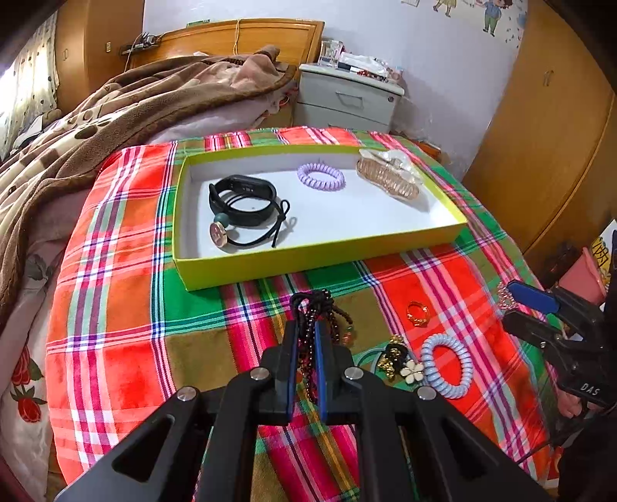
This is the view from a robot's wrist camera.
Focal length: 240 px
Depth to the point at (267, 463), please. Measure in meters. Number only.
0.097
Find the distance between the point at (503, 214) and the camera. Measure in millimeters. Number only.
753
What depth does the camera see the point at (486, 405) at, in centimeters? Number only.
12.3
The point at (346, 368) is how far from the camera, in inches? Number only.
3.3
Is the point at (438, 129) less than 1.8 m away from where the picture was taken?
Yes.
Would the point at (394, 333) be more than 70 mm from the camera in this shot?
Yes.
